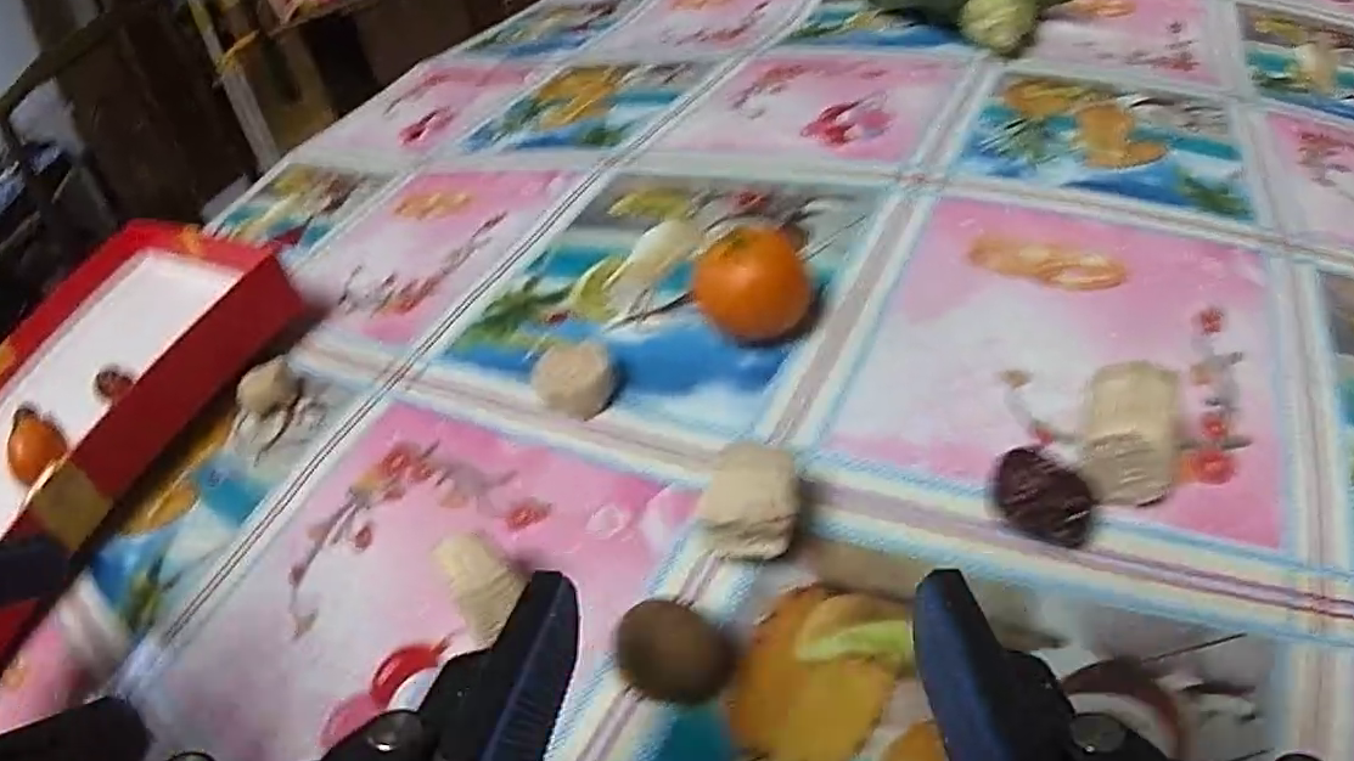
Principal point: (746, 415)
Query: where is the green vegetable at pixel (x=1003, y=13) relative to the camera? answer as x, y, z in mm, using x right, y down, z forward.
Result: (141, -210, 349)
